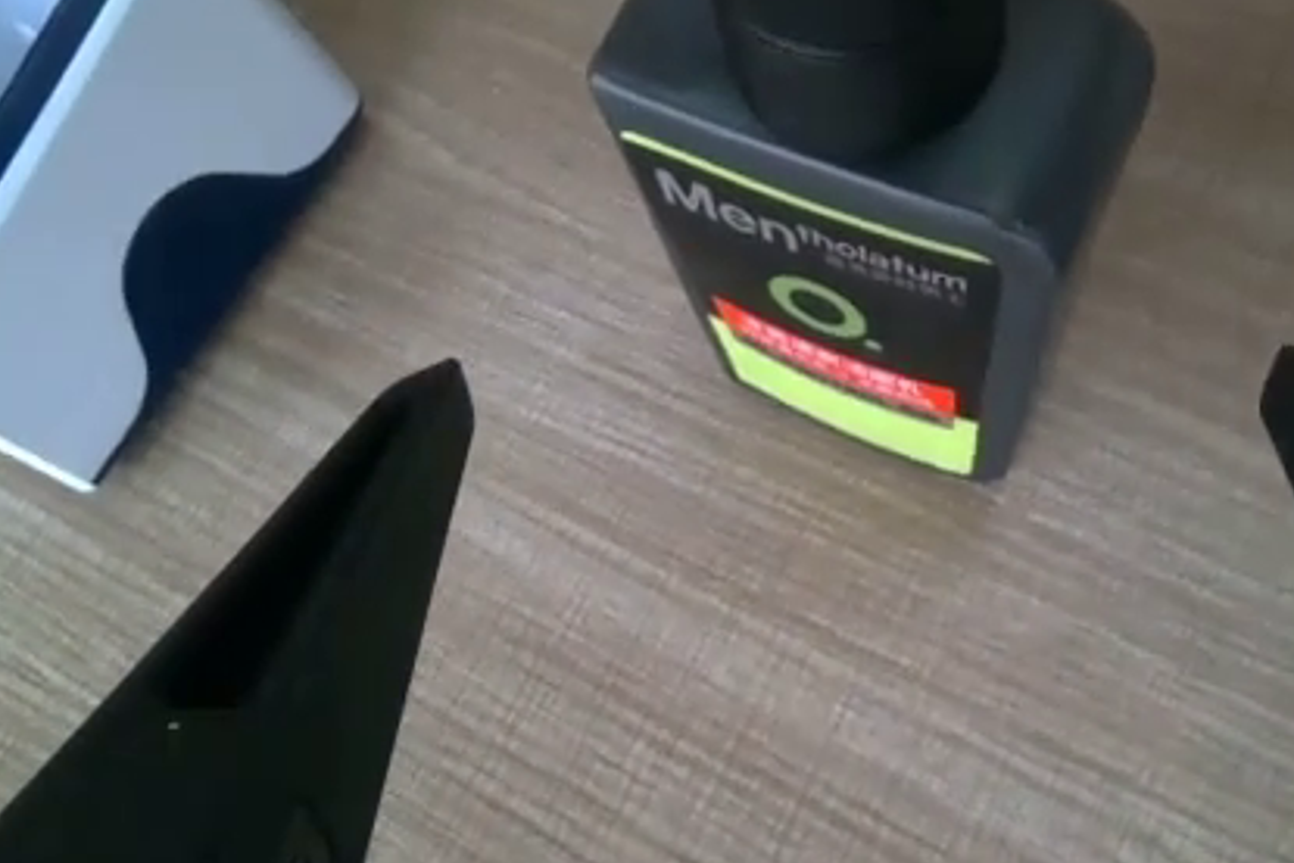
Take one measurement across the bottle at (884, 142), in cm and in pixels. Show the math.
Real span ≈ 6.0 cm
Edges: (607, 35), (1089, 221)
Span in pixels = sqrt((1089 - 607)^2 + (221 - 35)^2) = 517 px
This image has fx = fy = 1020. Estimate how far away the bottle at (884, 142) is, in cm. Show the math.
Distance = focal length * real span / span in pixels = 1020 * 6.0 / 517 = 11.8 cm
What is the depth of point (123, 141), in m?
0.189
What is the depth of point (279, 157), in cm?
22.4
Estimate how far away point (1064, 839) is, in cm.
17.8
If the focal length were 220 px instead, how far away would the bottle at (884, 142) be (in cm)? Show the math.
Distance = focal length * real span / span in pixels = 220 * 6.0 / 517 = 2.6 cm
